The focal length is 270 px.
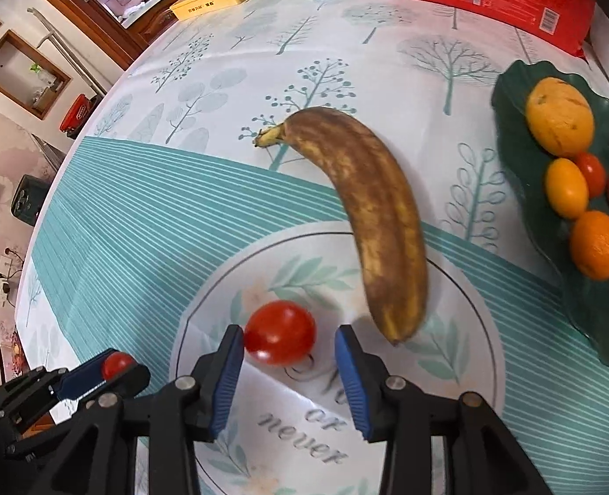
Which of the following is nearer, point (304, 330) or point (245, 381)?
point (304, 330)

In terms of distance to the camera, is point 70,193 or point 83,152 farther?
point 83,152

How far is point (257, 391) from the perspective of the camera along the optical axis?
0.13 m

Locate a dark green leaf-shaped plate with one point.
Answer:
[520,188]

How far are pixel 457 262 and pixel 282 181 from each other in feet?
0.38

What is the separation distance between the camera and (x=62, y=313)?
204 millimetres

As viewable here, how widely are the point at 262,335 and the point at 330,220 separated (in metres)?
0.07

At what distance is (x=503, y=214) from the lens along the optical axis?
0.13m

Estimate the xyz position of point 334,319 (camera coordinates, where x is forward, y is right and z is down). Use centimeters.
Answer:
(13.6, 1.6, 3.8)

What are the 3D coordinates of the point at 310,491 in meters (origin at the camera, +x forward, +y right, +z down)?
(0.107, 0.006, 0.141)

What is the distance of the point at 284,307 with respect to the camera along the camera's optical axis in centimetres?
12.0

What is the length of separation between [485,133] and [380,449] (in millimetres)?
206

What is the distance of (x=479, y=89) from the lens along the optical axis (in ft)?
0.50

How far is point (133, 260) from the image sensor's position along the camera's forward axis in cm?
18.7

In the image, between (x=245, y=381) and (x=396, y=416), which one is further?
(x=245, y=381)

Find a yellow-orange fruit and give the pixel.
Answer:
(558, 116)

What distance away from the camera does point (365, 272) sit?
0.381ft

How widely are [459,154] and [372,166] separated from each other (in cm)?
7.5

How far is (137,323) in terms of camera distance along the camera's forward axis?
0.17 metres
